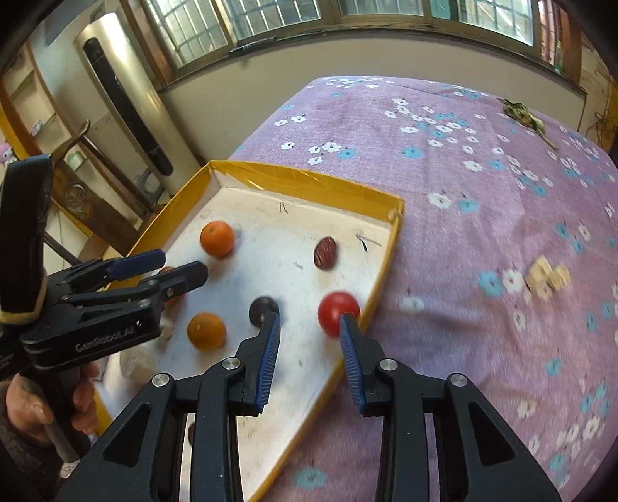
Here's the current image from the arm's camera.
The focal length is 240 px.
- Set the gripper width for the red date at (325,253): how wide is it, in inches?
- Something like 0.7 inches.
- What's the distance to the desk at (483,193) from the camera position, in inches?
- Approximately 7.9 inches.
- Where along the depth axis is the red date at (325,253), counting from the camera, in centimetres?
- Depth: 18.9 centimetres.
